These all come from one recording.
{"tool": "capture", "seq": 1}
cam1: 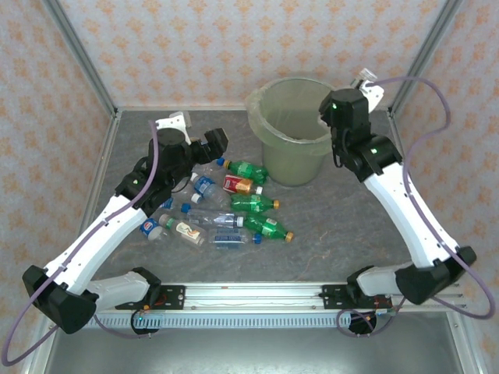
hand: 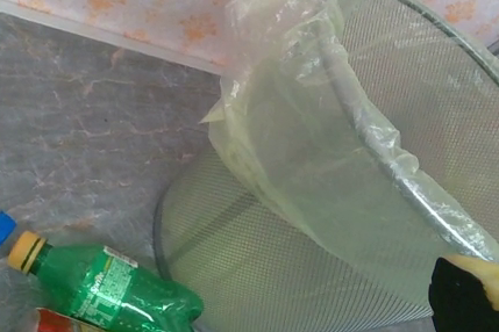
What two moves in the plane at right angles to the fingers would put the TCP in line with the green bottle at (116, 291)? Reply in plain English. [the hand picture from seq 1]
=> Move 6.7 cm left and 20.6 cm down to align with the green bottle at (116, 291).
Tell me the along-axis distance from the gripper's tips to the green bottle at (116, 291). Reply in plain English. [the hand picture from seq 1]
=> 18.6 cm in the pointing direction.
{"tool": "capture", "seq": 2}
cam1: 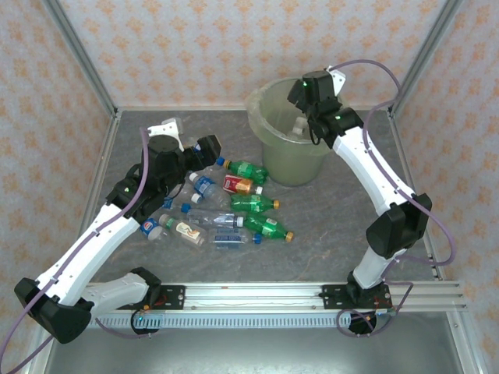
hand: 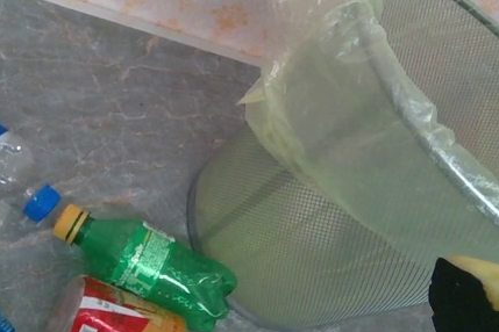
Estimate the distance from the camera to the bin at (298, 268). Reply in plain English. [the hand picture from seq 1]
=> Depth: 32.1 cm.
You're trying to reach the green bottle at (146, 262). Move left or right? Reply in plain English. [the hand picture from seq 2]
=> I'd say left.
